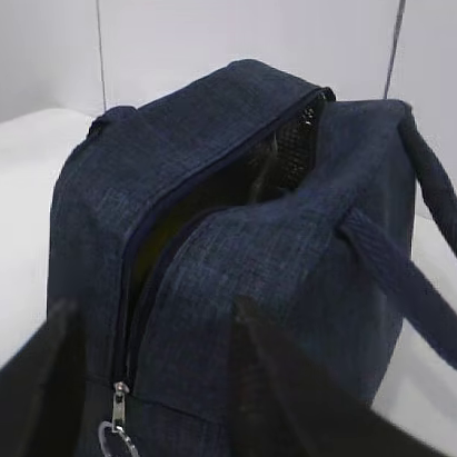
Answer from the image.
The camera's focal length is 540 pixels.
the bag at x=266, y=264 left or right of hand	right
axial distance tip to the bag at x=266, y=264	6.6 centimeters
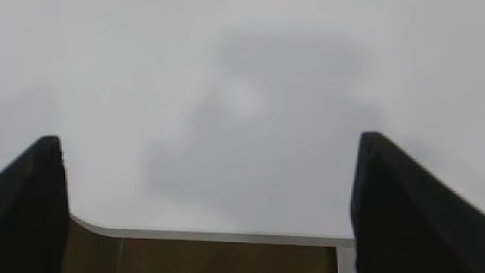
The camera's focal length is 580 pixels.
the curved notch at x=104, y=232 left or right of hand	left
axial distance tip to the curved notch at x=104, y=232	17.2 centimeters
